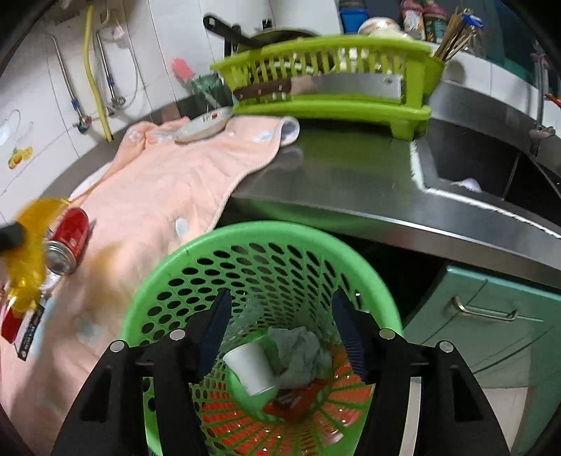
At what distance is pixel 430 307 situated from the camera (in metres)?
0.232

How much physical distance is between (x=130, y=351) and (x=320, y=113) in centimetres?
40.9

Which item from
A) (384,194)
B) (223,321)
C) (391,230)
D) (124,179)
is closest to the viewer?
(223,321)

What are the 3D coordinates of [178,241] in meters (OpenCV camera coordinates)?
(-0.129, 0.004, 0.254)

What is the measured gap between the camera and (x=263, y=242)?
0.254 m

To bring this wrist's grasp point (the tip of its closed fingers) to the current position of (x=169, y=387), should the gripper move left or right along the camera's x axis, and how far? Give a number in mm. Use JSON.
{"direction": "left", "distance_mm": 35}

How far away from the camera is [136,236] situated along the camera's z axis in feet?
0.732

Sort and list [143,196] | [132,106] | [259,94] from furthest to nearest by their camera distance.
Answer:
[132,106]
[259,94]
[143,196]

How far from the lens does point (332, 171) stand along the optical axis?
25.5 centimetres

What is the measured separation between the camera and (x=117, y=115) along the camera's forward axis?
1.579 ft

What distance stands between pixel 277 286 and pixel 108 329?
9.24 inches

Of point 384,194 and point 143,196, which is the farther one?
point 143,196

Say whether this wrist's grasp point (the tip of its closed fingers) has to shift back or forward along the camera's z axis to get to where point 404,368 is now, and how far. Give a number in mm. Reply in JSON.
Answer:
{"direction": "back", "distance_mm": 75}

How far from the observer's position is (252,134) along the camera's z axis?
1.140ft

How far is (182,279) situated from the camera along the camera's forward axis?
25.3 cm

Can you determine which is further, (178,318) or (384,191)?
(178,318)

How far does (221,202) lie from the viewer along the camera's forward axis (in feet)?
0.840

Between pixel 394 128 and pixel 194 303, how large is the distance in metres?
0.420

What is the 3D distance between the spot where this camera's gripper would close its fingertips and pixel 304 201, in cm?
12.2

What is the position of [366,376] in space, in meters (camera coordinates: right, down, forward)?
(0.032, 0.051, 0.063)

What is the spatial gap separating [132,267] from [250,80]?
1.255 feet

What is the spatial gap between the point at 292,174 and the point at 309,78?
182 millimetres

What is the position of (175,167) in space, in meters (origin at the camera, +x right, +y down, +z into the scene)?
(-0.189, -0.129, 0.342)

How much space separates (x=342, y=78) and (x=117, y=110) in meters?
0.694

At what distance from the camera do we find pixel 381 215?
0.188 m

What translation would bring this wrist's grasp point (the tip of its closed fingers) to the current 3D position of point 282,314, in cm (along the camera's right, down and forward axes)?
(0.4, 9.2, 22.2)

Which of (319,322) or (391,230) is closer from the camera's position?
(391,230)
